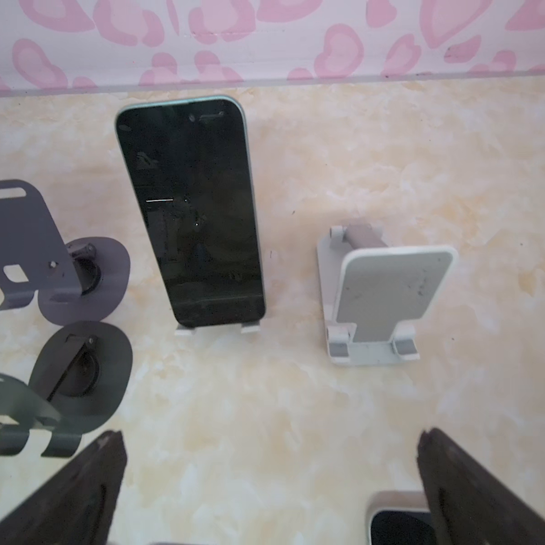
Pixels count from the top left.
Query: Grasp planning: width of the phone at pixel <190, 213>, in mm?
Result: 71 millimeters
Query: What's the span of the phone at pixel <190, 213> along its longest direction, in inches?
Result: 5.7 inches
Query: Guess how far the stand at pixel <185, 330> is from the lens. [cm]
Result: 23.7 centimeters
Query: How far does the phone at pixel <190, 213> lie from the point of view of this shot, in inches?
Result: 7.4 inches
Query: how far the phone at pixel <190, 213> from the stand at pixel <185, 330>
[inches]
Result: 3.6 inches
